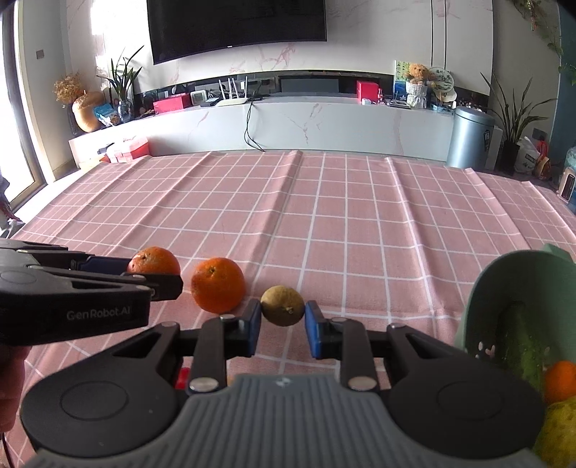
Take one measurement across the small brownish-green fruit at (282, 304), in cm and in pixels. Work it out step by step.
True span ≈ 2.2 cm
Endpoints: (282, 286), (282, 326)
Span in the image = 326 − 286 = 40 px
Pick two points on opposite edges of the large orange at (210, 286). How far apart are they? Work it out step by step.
True span ≈ 4.3 cm
Endpoints: (191, 286), (245, 286)
Span in the image = 245 − 191 = 54 px
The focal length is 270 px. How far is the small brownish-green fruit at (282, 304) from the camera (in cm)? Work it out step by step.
Distance = focal length × true span ÷ span in the image = 270 × 2.2 ÷ 40 = 14.8 cm
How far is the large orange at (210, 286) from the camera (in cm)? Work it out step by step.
Distance = focal length × true span ÷ span in the image = 270 × 4.3 ÷ 54 = 21.5 cm
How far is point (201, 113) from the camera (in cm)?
153.6
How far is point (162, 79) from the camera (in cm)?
162.9
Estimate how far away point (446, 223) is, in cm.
29.6
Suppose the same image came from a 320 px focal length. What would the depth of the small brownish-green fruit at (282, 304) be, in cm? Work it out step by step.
Distance = focal length × true span ÷ span in the image = 320 × 2.2 ÷ 40 = 17.6 cm
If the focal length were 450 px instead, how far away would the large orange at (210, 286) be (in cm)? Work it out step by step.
Distance = focal length × true span ÷ span in the image = 450 × 4.3 ÷ 54 = 35.8 cm
